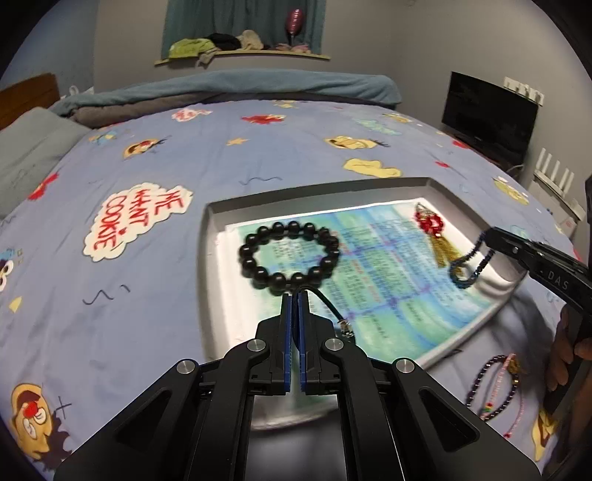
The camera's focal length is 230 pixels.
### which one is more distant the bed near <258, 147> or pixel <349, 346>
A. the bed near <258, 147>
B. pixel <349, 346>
A.

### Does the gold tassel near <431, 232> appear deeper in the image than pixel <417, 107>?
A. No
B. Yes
A.

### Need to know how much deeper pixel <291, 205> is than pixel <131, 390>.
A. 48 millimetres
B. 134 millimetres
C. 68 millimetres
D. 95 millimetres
B.

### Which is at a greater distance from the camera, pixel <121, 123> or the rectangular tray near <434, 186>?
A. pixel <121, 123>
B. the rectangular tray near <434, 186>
A.

